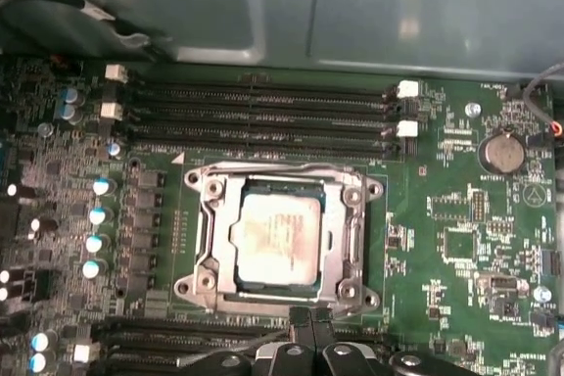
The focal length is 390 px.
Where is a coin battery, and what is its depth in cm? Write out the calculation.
Location: (505, 152)
Edges: (478, 153), (525, 153)
Apparent size = 525 - 478 = 47 px
Real size: about 2.3 cm
Distance from the camera = focal length * real size / apparent size = 390 * 2.3 / 47 = 19.1 cm
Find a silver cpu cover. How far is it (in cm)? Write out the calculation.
Location: (344, 229)
Edges: (197, 235), (363, 242)
Apparent size = sqrt((363 - 197)^2 + (242 - 235)^2) = 166 px
Real size: about 8.3 cm
Distance from the camera = focal length * real size / apparent size = 390 * 8.3 / 166 = 19.5 cm
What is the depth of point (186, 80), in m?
0.21
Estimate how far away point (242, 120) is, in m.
0.20
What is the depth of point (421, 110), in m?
0.21
